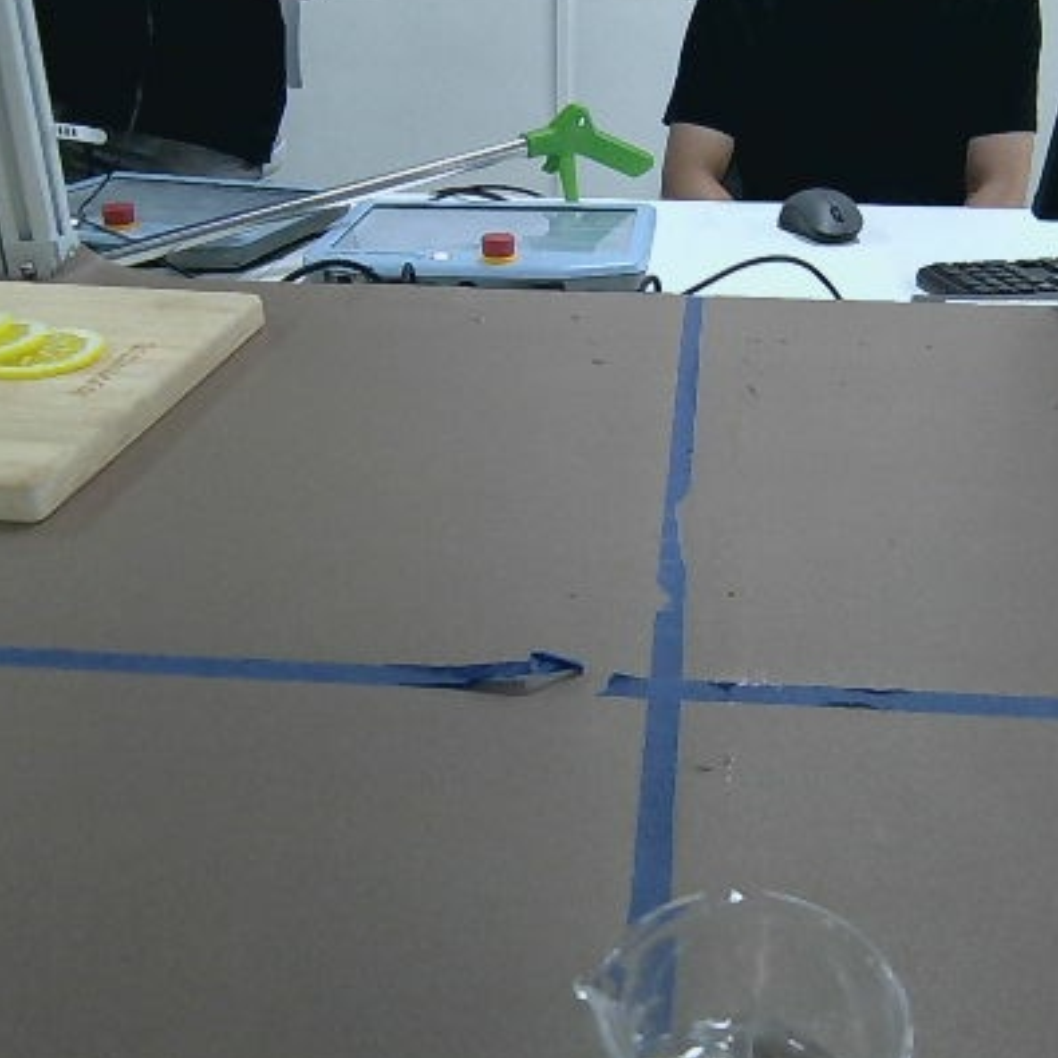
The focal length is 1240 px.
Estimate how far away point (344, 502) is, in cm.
48.6
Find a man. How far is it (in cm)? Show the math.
Location: (861, 54)
Edges: (687, 33), (1038, 42)
Size in pixels = sqrt((1038 - 687)^2 + (42 - 33)^2) = 351 px
Real size ≈ 45.3 cm
Depth = focal length * real size / size in pixels = 1240 * 45.3 / 351 = 160.0 cm
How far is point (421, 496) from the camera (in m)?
0.492
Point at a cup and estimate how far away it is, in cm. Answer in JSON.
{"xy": [753, 1019], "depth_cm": 25.4}
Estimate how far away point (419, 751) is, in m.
0.349
